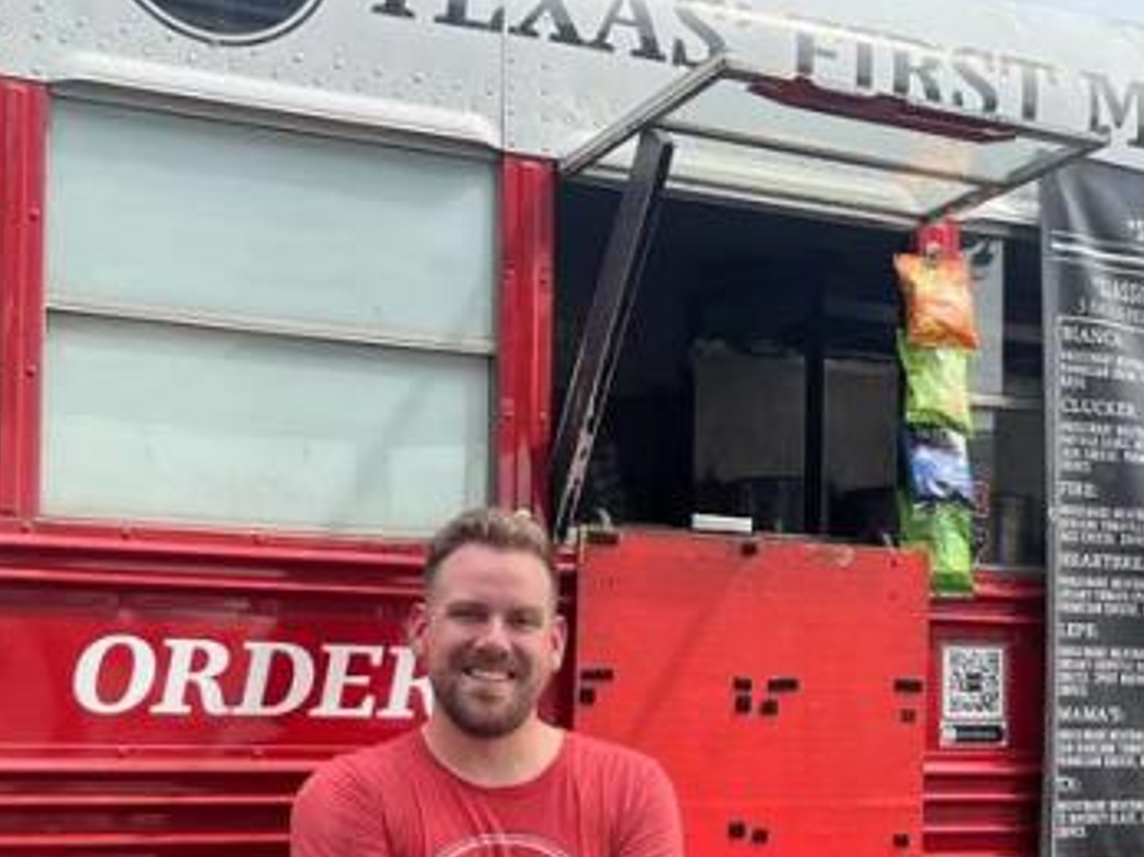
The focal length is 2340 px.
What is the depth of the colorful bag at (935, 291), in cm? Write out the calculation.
Edge pixels: (928, 232), (945, 350)
Actual size ≈ 20.4 cm
Apparent size = sqrt((945 - 928)^2 + (350 - 232)^2) = 119 px
Depth = focal length * actual size / apparent size = 2340 * 20.4 / 119 = 401.1 cm
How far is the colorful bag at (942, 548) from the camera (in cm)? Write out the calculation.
Edge pixels: (943, 502), (943, 598)
Actual size ≈ 16.8 cm
Apparent size = 598 - 502 = 96 px
Depth = focal length * actual size / apparent size = 2340 * 16.8 / 96 = 409.5 cm
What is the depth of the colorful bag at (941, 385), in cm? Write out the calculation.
Edge pixels: (937, 345), (937, 430)
Actual size ≈ 14.6 cm
Apparent size = 430 - 345 = 85 px
Depth = focal length * actual size / apparent size = 2340 * 14.6 / 85 = 401.9 cm
